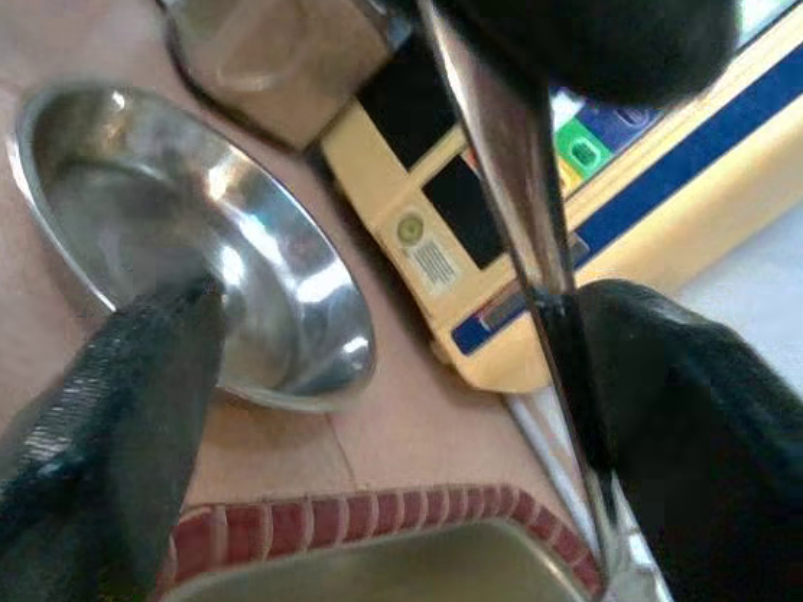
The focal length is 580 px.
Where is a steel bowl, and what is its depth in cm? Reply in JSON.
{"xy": [140, 195], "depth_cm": 24.1}
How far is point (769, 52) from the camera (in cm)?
26.5
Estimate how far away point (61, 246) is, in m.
0.153
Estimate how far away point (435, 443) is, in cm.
29.7
